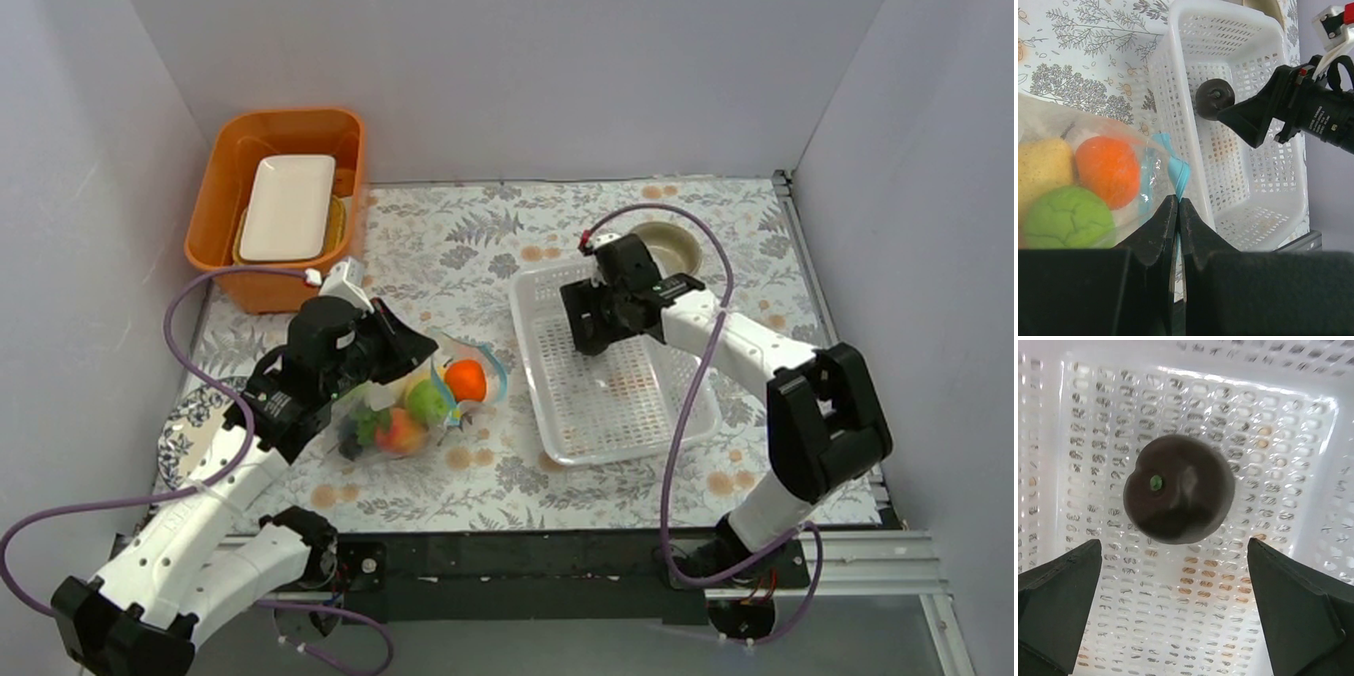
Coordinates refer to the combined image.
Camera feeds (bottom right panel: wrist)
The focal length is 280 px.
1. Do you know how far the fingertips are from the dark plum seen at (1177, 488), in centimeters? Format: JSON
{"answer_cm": 3.2}
